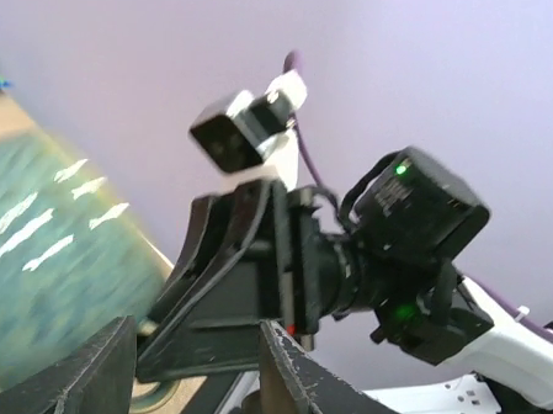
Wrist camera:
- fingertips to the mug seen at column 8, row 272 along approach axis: 32mm
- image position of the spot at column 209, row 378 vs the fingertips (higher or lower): lower
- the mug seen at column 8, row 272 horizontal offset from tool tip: 71mm left
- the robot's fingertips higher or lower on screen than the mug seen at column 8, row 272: lower
